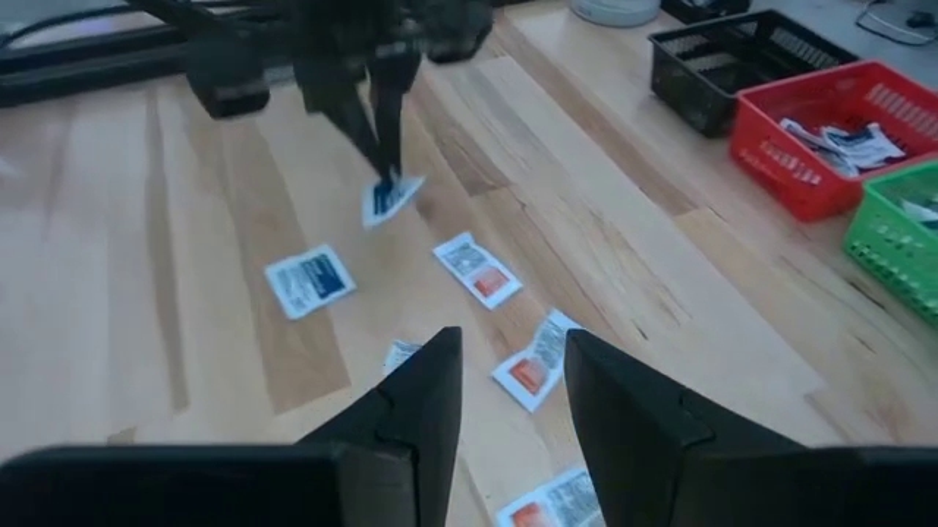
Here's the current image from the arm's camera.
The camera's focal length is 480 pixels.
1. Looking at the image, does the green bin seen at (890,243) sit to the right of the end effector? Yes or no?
Yes.
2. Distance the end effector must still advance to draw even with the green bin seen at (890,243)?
0.202 m.
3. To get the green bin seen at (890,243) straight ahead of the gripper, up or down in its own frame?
Down.
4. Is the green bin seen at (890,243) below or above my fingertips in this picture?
Above.
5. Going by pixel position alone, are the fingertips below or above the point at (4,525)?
Above.
